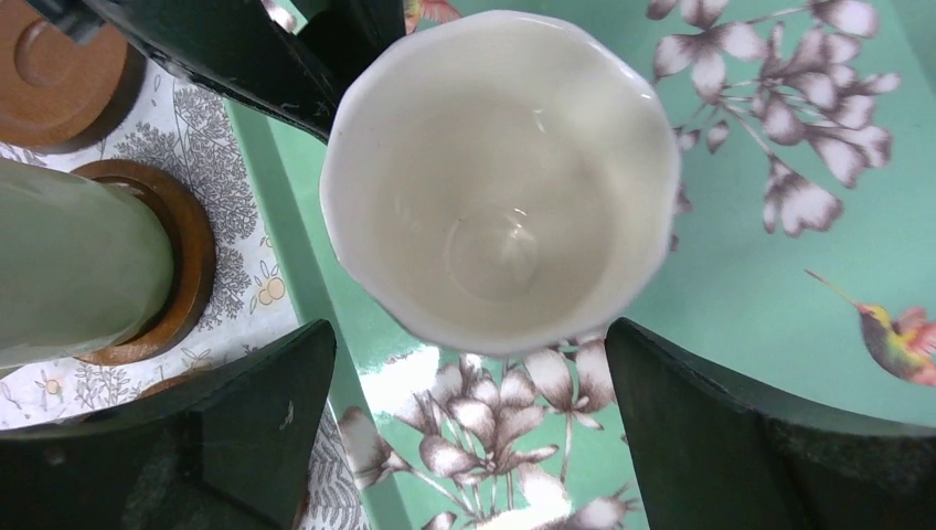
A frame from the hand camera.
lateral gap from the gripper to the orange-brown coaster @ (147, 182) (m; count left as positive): 0.17
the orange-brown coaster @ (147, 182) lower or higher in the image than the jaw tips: higher
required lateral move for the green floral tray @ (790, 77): right
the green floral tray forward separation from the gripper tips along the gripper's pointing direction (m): 0.12
